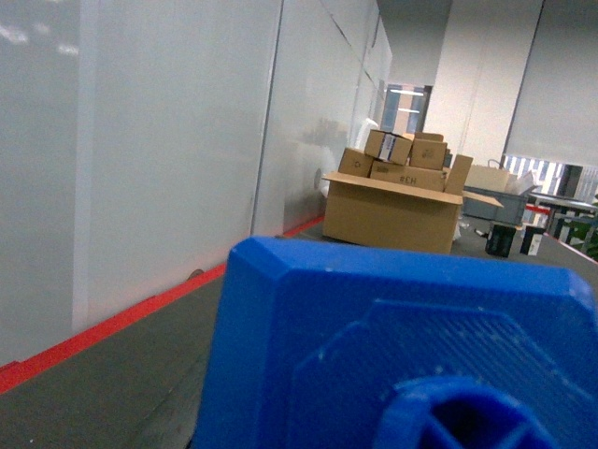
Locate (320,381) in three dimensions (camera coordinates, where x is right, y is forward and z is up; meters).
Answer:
(0.002, 0.064, -0.025)

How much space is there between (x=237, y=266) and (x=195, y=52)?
797 millimetres

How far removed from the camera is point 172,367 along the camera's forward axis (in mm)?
557

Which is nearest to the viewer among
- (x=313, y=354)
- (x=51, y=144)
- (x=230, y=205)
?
(x=313, y=354)

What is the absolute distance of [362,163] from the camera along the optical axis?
142.5cm

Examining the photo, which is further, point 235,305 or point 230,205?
point 230,205

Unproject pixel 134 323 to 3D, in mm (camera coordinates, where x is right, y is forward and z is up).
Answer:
(-305, 655, -158)

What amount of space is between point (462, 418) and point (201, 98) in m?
0.847

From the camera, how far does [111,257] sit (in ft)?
2.141

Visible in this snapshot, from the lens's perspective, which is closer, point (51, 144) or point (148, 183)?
point (51, 144)

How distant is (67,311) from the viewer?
1.937 ft

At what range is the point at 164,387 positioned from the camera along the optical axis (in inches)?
20.13

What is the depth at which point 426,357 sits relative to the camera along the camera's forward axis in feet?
0.220

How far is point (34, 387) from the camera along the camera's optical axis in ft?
1.542

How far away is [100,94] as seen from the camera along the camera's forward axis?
568mm

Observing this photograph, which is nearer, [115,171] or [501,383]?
[501,383]

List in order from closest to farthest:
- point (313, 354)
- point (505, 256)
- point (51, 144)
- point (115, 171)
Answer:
point (313, 354), point (51, 144), point (115, 171), point (505, 256)

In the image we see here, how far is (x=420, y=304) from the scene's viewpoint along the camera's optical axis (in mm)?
68

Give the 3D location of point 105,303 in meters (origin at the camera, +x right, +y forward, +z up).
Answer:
(-0.358, 0.659, -0.124)

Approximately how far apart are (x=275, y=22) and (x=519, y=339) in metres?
1.155

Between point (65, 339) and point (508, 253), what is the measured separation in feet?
5.764

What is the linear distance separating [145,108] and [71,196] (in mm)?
204

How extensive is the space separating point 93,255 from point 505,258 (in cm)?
150.9
